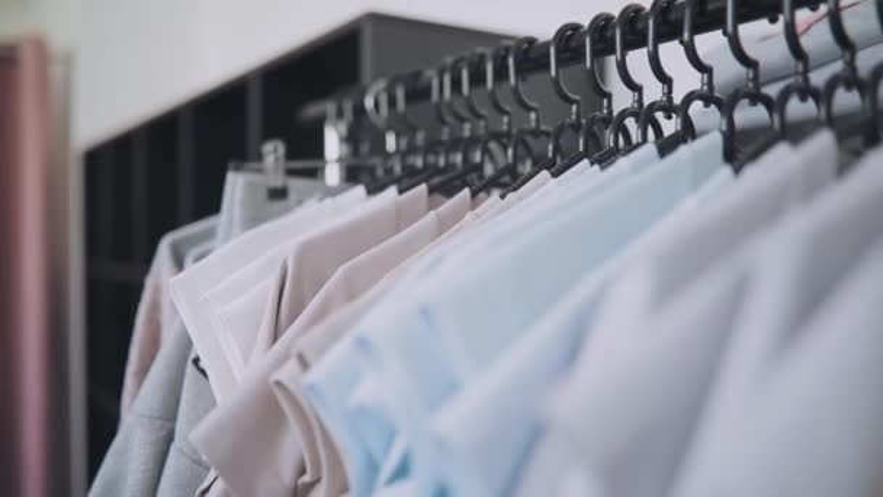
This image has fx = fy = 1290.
Question: For the hanger hook @ (x=556, y=67) and the black shelving unit, which is farther from the camera?
Answer: The black shelving unit

Question: Which lies at the greater depth: the light grey garment @ (x=160, y=302) or the spot at (x=657, y=176)?
Answer: The light grey garment @ (x=160, y=302)

Question: What's the depth to the hanging garment @ (x=234, y=259)? Roughly is fine.
Answer: Approximately 4 feet

Question: Between the black plastic hanger @ (x=471, y=137) and the spot at (x=751, y=194), which is nearer the lens?
Answer: The spot at (x=751, y=194)

Question: the camera and the spot at (x=478, y=288) less than 5.7 feet apart? Return a boolean.
Answer: True

Question: From where this photo was taken, how far away is the spot at (x=732, y=295)? Roughly is fine.
Answer: Approximately 3 feet

Question: how far between the light grey garment @ (x=160, y=302) and the spot at (x=732, y=295)
Roughly is fine.
Answer: Approximately 3 feet

